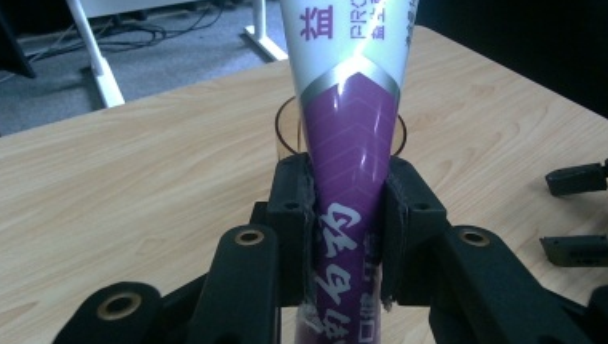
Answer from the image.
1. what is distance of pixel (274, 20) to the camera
roughly 192.4 centimeters
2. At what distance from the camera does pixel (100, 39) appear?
roughly 166.7 centimeters
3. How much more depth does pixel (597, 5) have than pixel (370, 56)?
roughly 85.0 centimeters
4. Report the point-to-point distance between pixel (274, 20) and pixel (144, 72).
roughly 79.5 centimeters
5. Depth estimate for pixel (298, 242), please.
roughly 7.8 centimeters
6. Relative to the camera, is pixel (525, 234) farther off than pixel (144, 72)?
nope
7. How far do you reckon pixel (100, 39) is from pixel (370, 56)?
roughly 196.9 centimeters
